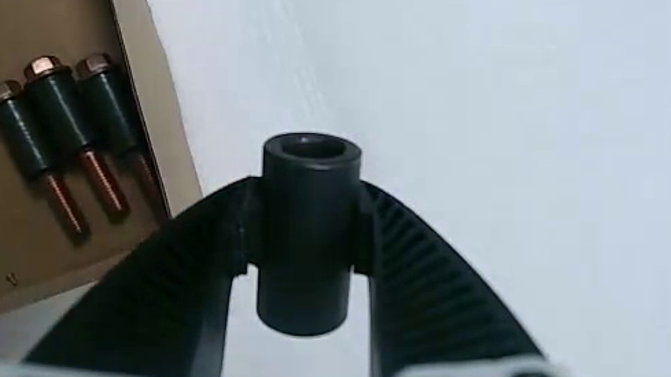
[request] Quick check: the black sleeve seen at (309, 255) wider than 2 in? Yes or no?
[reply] No
